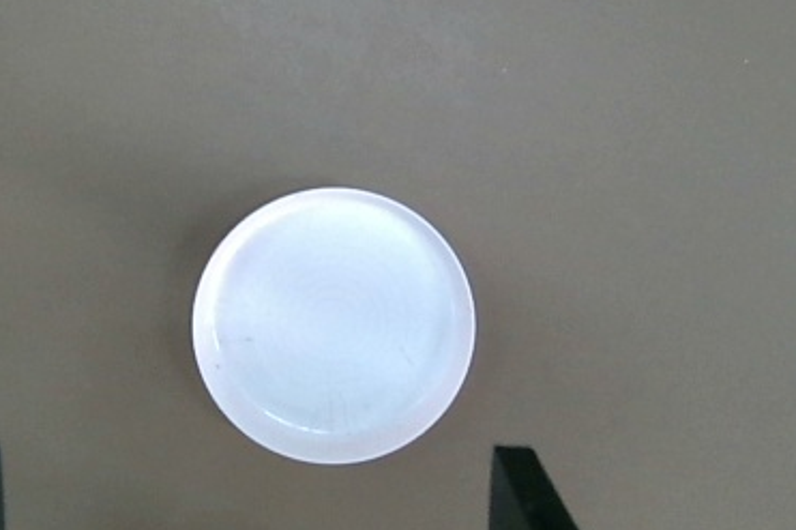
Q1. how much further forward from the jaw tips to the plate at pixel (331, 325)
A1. around 381 millimeters

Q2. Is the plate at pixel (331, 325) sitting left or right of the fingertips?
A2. right

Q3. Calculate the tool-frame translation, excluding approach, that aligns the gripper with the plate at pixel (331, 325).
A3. 28 millimeters to the right, 92 millimeters down

